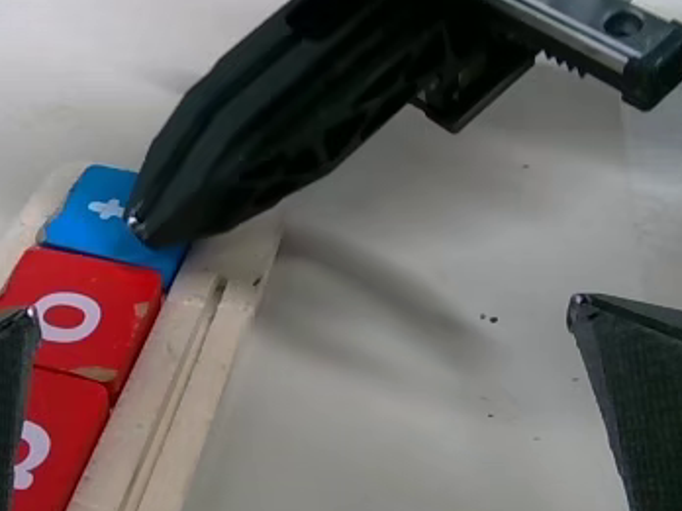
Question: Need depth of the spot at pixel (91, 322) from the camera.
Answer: Around 14.8 cm.

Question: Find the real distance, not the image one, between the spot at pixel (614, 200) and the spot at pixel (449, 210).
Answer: ~5.1 cm

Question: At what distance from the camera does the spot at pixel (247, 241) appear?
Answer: Close to 18.5 cm.

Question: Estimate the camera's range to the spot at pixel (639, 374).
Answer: Close to 9.1 cm.

